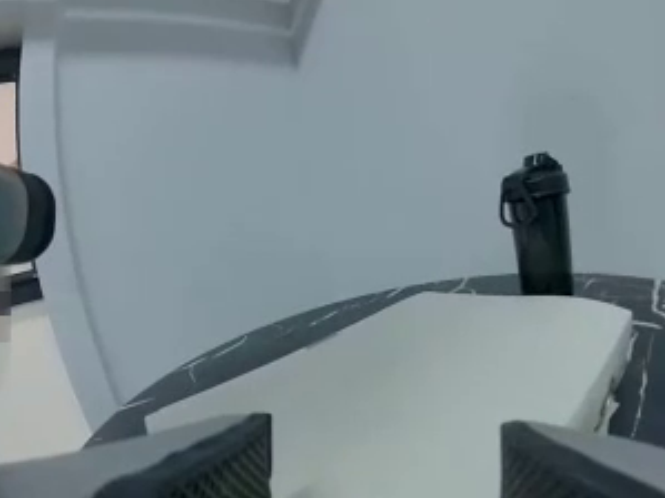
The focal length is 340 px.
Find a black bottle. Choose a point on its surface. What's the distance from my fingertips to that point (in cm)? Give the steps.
Where the fingertips would meet: pixel (354, 417), depth ≈ 10.7 cm
Black bottle: pixel (541, 230), depth ≈ 40.1 cm
Forward = object depth − fingertip depth = 40.1 − 10.7 = 29.4 cm
Right of the fingertips ≈ 21.7 cm
Down from the fingertips ≈ -9.0 cm
Total distance = √(forward² + right² + down²) = √(29.4² + 21.7² + (-9.0)²) = 37.6 cm
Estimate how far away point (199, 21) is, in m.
1.081
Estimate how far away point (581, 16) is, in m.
0.603
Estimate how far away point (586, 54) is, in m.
0.624
